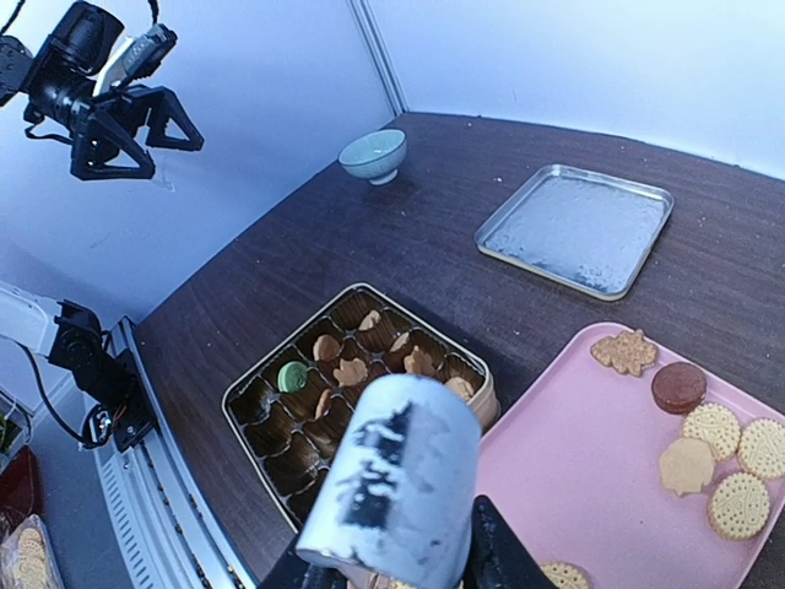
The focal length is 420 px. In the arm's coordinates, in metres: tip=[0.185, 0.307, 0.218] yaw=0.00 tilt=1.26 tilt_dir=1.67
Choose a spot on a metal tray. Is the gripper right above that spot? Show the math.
Metal tray: at (579, 227)
Where the gripper would land: (405, 514)
Error right in the picture ≈ 0.147 m
Error up in the picture ≈ 0.335 m
Picture right, in the arm's axes = (cos(yaw), sin(yaw)) = (cos(0.00), sin(0.00)) = (1.000, 0.000)
Picture up, in the arm's axes = (-sin(yaw), cos(yaw)) = (0.000, 1.000)
Move = error right × picture right + error up × picture up = 0.147 × (1.000, 0.000) + 0.335 × (0.000, 1.000) = (0.147, 0.335) m
Goal = tip + move = (0.185, 0.307) + (0.147, 0.335) = (0.332, 0.642) m
Distance to move = √(0.147² + 0.335²) = 0.366 m
Lined up (within 0.02 m)? 0.366 ≥ 0.02, so no
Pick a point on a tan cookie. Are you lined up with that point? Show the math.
Tan cookie: at (713, 422)
Where the gripper would land: (405, 514)
Error right in the picture ≈ 0.174 m
Error up in the picture ≈ 0.076 m
Picture right, in the arm's axes = (cos(yaw), sin(yaw)) = (cos(0.00), sin(0.00)) = (1.000, 0.000)
Picture up, in the arm's axes = (-sin(yaw), cos(yaw)) = (0.000, 1.000)
Move = error right × picture right + error up × picture up = 0.174 × (1.000, 0.000) + 0.076 × (0.000, 1.000) = (0.174, 0.076) m
Goal = tip + move = (0.185, 0.307) + (0.174, 0.076) = (0.359, 0.383) m
Distance to move = √(0.174² + 0.076²) = 0.190 m
Lined up (within 0.02 m)? 0.190 ≥ 0.02, so no
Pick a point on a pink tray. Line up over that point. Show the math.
Pink tray: at (568, 463)
Where the gripper would land: (405, 514)
Error right in the picture ≈ 0.060 m
Error up in the picture ≈ 0.084 m
Picture right, in the arm's axes = (cos(yaw), sin(yaw)) = (cos(0.00), sin(0.00)) = (1.000, 0.000)
Picture up, in the arm's axes = (-sin(yaw), cos(yaw)) = (0.000, 1.000)
Move = error right × picture right + error up × picture up = 0.060 × (1.000, 0.000) + 0.084 × (0.000, 1.000) = (0.060, 0.084) m
Goal = tip + move = (0.185, 0.307) + (0.060, 0.084) = (0.245, 0.391) m
Distance to move = √(0.060² + 0.084²) = 0.103 m
Lined up already (within 0.02 m)? 0.103 ≥ 0.02, so no
